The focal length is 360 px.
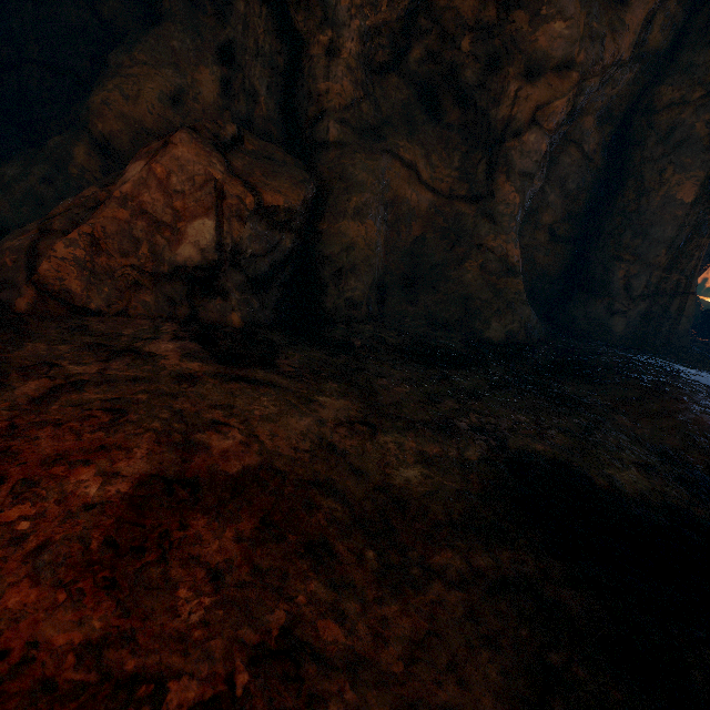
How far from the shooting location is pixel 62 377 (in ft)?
5.29

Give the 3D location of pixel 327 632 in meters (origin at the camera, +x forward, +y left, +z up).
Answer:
(0.89, 0.07, -0.70)

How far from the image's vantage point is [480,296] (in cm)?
374

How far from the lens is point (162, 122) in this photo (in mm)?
3389

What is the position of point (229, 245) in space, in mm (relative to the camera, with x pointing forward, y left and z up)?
(2426, 860, 747)

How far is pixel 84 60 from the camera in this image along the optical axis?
3936 mm

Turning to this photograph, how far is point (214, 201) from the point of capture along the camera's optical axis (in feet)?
7.59

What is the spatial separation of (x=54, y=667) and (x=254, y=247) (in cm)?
238

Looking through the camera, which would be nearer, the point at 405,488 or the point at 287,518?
the point at 287,518

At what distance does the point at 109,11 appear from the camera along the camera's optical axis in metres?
4.01

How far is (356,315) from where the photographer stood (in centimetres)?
335

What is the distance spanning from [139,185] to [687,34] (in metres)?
6.19

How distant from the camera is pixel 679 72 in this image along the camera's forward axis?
419 cm

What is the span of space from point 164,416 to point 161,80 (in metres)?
3.59

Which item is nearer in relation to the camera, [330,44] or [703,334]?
[330,44]

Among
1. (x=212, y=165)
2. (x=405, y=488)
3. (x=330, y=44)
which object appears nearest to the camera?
(x=405, y=488)

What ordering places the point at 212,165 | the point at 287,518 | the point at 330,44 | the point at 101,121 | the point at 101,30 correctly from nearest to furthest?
the point at 287,518, the point at 212,165, the point at 101,121, the point at 330,44, the point at 101,30

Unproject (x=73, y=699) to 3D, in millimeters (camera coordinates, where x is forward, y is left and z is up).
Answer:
(673, 533, -653)

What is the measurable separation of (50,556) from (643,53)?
665 centimetres

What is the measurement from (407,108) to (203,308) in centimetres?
343

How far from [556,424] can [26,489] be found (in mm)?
2448

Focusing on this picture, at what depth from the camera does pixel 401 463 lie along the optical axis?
1.57 meters

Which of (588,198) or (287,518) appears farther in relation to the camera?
(588,198)
